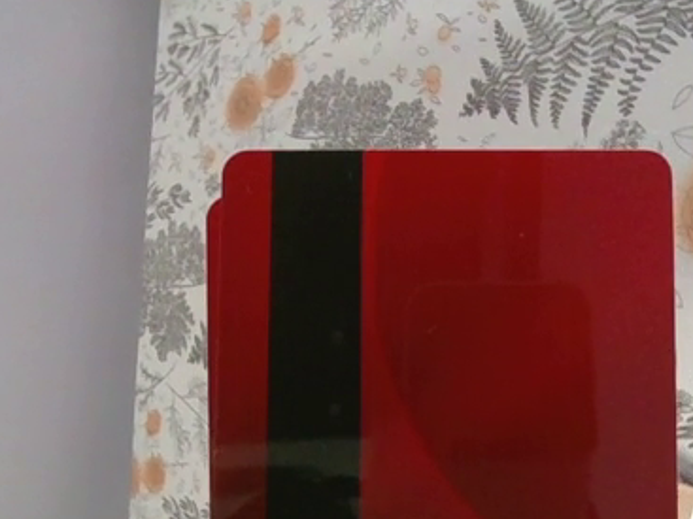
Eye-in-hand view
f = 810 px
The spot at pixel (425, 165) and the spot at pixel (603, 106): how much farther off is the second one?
About 29.1 centimeters.

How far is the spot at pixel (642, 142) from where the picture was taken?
About 36.9 centimeters.

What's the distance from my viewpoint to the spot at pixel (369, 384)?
About 9.3 centimeters.

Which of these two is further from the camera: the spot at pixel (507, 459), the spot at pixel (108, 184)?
The spot at pixel (108, 184).

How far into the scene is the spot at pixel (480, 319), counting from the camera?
About 9.2 centimeters.

